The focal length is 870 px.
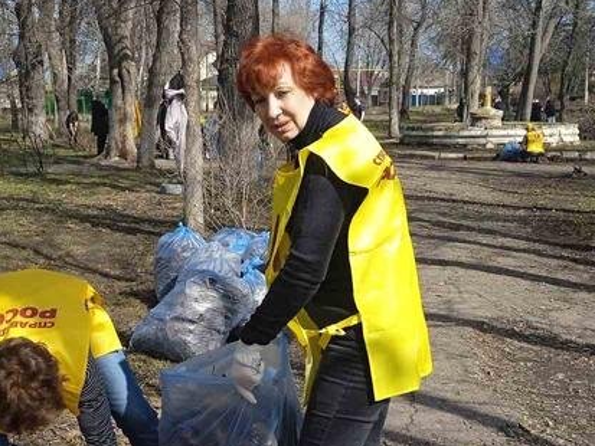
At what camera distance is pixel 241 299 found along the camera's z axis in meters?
4.78

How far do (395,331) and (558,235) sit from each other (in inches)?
287

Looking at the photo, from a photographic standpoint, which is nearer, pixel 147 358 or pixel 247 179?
pixel 147 358

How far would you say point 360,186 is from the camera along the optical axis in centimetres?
204

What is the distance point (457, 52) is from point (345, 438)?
36150mm

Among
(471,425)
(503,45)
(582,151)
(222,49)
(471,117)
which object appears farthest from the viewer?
(503,45)

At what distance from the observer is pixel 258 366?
2230mm

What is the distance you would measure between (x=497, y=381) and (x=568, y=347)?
86 centimetres

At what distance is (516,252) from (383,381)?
6.20 m

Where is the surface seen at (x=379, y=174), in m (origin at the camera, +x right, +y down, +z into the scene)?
(0.19, -0.11, 2.10)

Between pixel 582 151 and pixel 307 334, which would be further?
pixel 582 151

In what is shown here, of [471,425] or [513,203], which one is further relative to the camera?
[513,203]

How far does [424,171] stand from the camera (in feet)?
52.4

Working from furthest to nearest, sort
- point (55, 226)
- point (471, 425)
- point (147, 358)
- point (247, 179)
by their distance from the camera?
point (55, 226) → point (247, 179) → point (147, 358) → point (471, 425)

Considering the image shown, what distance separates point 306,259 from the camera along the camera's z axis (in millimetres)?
2004

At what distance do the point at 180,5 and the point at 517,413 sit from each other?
534 centimetres

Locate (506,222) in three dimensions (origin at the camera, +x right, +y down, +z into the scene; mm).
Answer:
(2311, 0, 9902)

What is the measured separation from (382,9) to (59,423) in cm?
3241

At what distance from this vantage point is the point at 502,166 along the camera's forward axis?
56.9 ft

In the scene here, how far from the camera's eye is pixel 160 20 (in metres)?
13.5

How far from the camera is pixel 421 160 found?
18.8 meters

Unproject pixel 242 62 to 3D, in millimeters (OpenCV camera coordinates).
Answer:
(-137, -395, 2160)

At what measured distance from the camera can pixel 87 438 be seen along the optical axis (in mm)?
2497
